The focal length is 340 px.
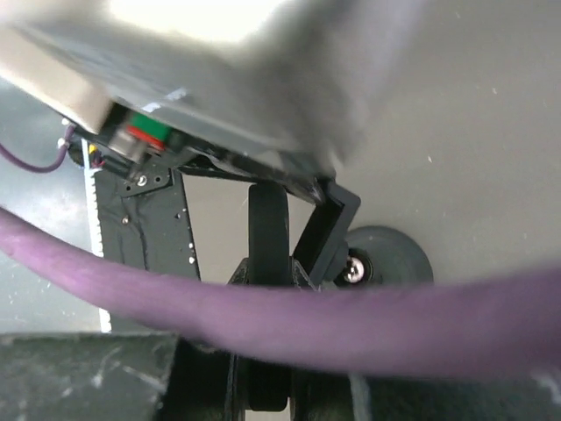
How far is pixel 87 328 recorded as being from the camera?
40.3 cm

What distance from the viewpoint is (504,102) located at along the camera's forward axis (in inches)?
14.62

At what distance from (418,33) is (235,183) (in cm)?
27.8

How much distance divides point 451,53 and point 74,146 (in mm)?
477

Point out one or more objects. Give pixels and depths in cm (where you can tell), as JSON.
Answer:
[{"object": "upright black strip", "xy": [267, 219], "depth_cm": 10.5}, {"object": "purple cable", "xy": [263, 324]}]

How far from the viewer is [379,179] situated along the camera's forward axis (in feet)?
1.248

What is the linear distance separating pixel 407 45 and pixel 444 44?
0.042m

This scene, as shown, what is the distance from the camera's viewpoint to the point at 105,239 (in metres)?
0.416

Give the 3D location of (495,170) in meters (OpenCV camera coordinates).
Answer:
(0.229, -0.046, 0.362)

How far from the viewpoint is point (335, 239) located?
181mm

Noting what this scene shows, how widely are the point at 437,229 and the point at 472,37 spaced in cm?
22.6

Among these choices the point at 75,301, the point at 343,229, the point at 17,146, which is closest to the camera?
the point at 343,229

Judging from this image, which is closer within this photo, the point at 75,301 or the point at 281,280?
the point at 281,280

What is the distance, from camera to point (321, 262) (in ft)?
0.591

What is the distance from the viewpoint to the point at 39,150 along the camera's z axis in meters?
0.455

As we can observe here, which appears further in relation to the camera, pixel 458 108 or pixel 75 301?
pixel 75 301

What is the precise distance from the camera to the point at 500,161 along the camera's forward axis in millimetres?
363

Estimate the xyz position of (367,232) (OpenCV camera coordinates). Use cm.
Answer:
(9.4, 2.1, 36.8)
